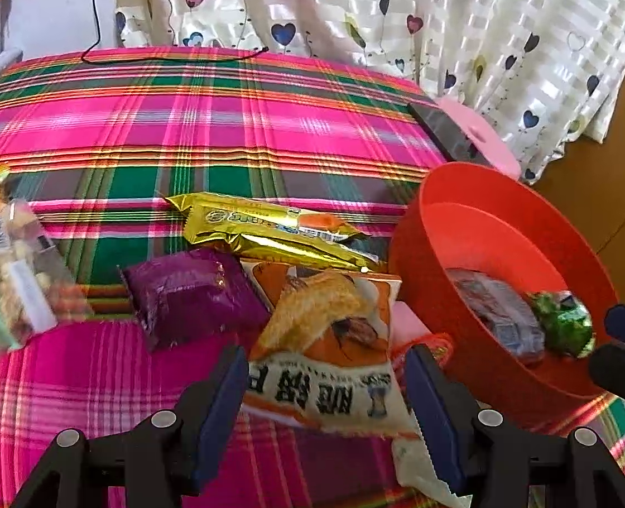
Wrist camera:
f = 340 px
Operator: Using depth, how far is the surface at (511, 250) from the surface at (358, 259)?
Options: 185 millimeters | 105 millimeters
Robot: 185 millimeters
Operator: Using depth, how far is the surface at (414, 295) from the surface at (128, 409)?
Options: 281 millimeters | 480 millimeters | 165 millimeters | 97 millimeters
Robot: 165 millimeters
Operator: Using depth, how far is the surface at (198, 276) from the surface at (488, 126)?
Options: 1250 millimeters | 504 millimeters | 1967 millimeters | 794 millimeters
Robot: 794 millimeters
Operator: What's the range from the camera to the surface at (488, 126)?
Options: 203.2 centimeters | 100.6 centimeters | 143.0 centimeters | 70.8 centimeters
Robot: 70.8 centimeters
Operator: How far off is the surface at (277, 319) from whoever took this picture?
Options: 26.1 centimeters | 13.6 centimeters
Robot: 13.6 centimeters
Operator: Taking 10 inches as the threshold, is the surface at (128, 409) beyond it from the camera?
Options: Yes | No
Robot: No
